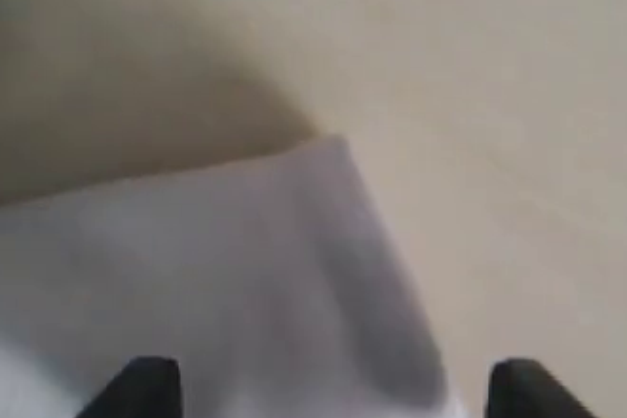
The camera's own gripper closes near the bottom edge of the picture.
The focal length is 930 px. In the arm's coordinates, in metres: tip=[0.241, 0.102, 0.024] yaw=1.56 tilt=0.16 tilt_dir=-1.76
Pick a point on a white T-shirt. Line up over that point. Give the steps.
White T-shirt: at (109, 299)
Spot straight below the gripper: (354, 316)
Offset right in the picture: about -0.037 m
Offset up in the picture: about 0.003 m
Picture right, in the arm's axes = (cos(yaw), sin(yaw)) = (cos(1.56), sin(1.56)) = (0.011, 1.000)
Picture up, in the arm's axes = (-sin(yaw), cos(yaw)) = (-1.000, 0.011)
Move = offset right * picture right + offset up * picture up = -0.037 * (0.011, 1.000) + 0.003 * (-1.000, 0.011) = (-0.003, -0.037) m
New position = tip + move = (0.241, 0.102) + (-0.003, -0.037) = (0.238, 0.065) m
Length of the move = sqrt((-0.003)^2 + (-0.037)^2) = 0.037 m
Already lined up (within 0.02 m)? 0.037 >= 0.02, so no
